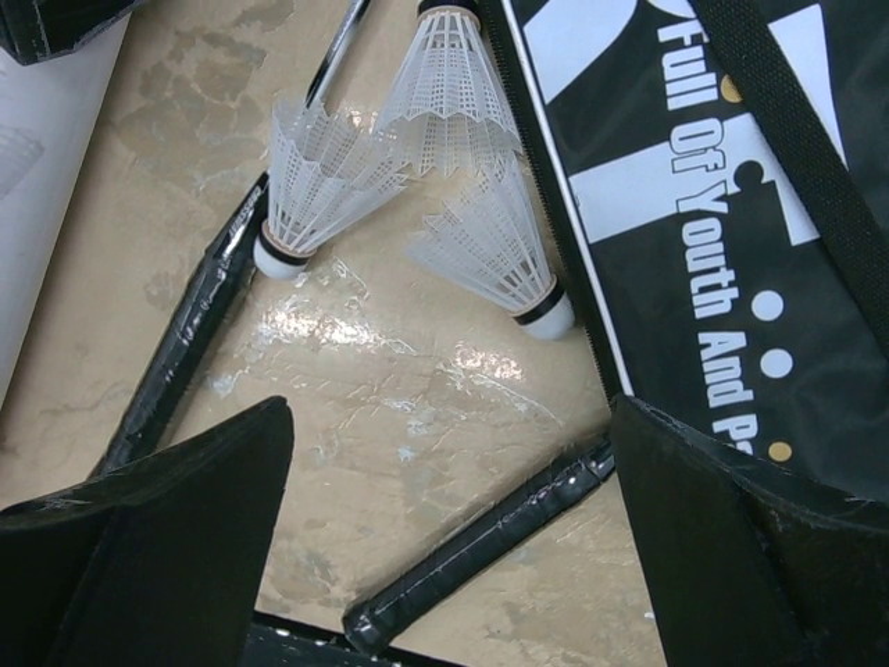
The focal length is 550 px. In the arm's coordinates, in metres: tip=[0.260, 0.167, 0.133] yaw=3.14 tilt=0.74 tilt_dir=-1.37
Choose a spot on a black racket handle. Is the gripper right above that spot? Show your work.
Black racket handle: pixel (381, 617)
Going straight down, the gripper lands at: (499, 340)
Offset right in the image ≈ -0.059 m
Offset up in the image ≈ -0.146 m
Image right, in the arm's axes = (cos(yaw), sin(yaw)) = (cos(3.14), sin(3.14)) = (-1.000, 0.002)
Image up, in the arm's axes = (-sin(yaw), cos(yaw)) = (-0.002, -1.000)
Move = offset right × image right + offset up × image up = -0.059 × (-1.000, 0.002) + (-0.146) × (-0.002, -1.000) = (0.059, 0.146) m
Goal = tip + move = (0.260, 0.167) + (0.059, 0.146) = (0.319, 0.313) m
Length of the move = √(0.059² + 0.146²) = 0.157 m
Lined up (within 0.02 m)? 0.157 ≥ 0.02, so no
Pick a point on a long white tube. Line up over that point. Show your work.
Long white tube: pixel (50, 100)
Going straight down, the gripper lands at: (499, 340)
Offset right in the image ≈ -0.191 m
Offset up in the image ≈ 0.109 m
Image right, in the arm's axes = (cos(yaw), sin(yaw)) = (cos(3.14), sin(3.14)) = (-1.000, 0.002)
Image up, in the arm's axes = (-sin(yaw), cos(yaw)) = (-0.002, -1.000)
Move = offset right × image right + offset up × image up = -0.191 × (-1.000, 0.002) + 0.109 × (-0.002, -1.000) = (0.191, -0.109) m
Goal = tip + move = (0.260, 0.167) + (0.191, -0.109) = (0.451, 0.058) m
Length of the move = √(0.191² + (-0.109)²) = 0.220 m
Lined up before the move (within 0.02 m)? 0.220 ≥ 0.02, so no
